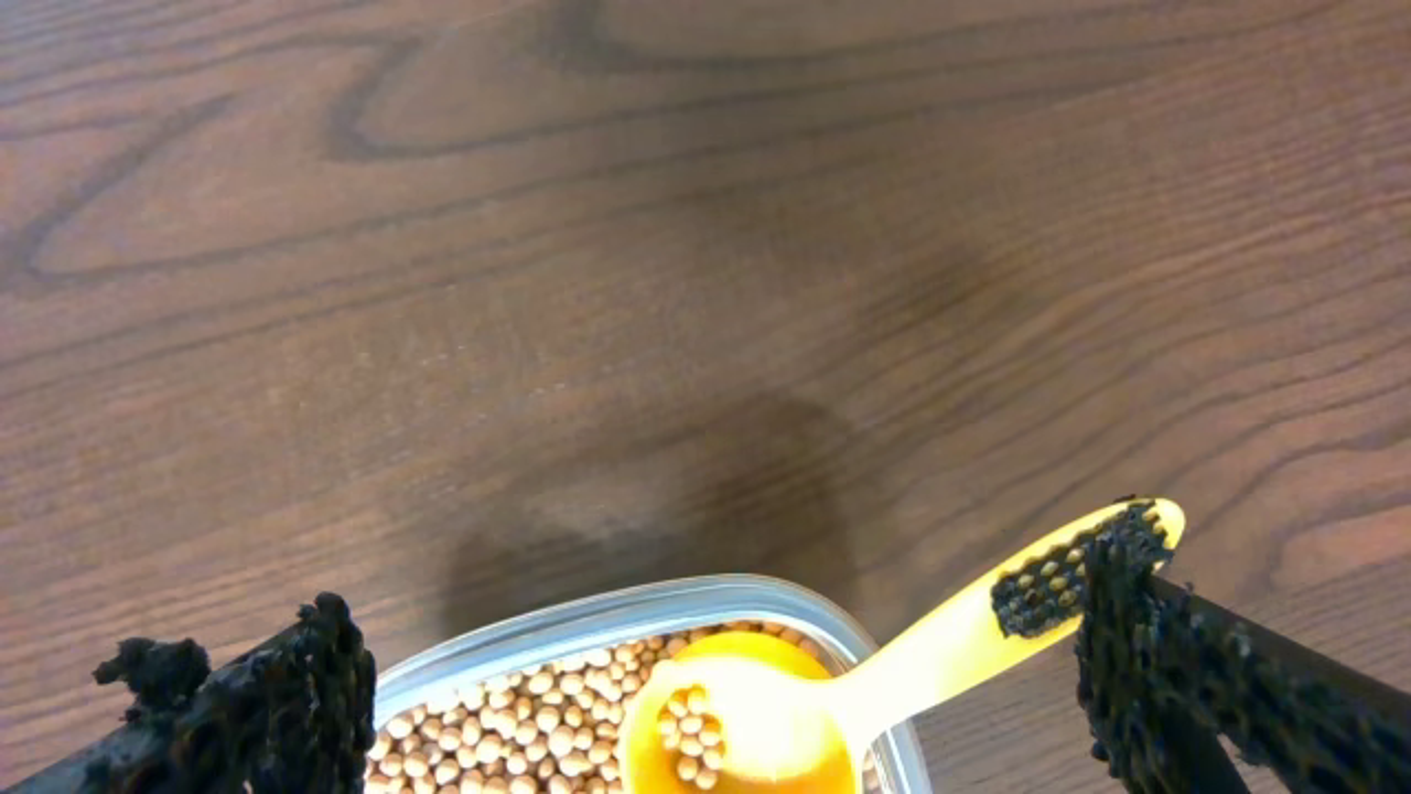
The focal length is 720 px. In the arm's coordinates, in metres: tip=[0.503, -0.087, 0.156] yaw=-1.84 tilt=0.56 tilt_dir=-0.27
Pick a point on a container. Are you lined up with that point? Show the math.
Container: pixel (664, 607)
Going straight down, the gripper lands at: (701, 575)
Error right in the image ≈ -0.009 m
Error up in the image ≈ -0.008 m
Image right, in the arm's axes = (cos(yaw), sin(yaw)) = (cos(-1.84), sin(-1.84)) = (-0.266, -0.964)
Image up, in the arm's axes = (-sin(yaw), cos(yaw)) = (0.964, -0.266)
Move = error right · image right + error up · image up = -0.009 · (-0.266, -0.964) + (-0.008) · (0.964, -0.266) = (-0.005, 0.011) m
Target = tip + move = (0.503, -0.087) + (-0.005, 0.011) = (0.498, -0.076) m
Distance to move = √((-0.005)² + 0.011²) = 0.012 m
Lined up (within 0.02 m)? 0.012 < 0.02, so yes
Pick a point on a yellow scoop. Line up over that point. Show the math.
Yellow scoop: pixel (801, 717)
Going straight down, the gripper lands at: (701, 575)
Error right in the image ≈ 0.025 m
Error up in the image ≈ -0.035 m
Image right, in the arm's axes = (cos(yaw), sin(yaw)) = (cos(-1.84), sin(-1.84)) = (-0.266, -0.964)
Image up, in the arm's axes = (-sin(yaw), cos(yaw)) = (0.964, -0.266)
Move = error right · image right + error up · image up = 0.025 · (-0.266, -0.964) + (-0.035) · (0.964, -0.266) = (-0.040, -0.015) m
Target = tip + move = (0.503, -0.087) + (-0.040, -0.015) = (0.463, -0.102) m
Distance to move = √((-0.040)² + (-0.015)²) = 0.043 m
Lined up before the move (within 0.02 m)? 0.043 ≥ 0.02, so no
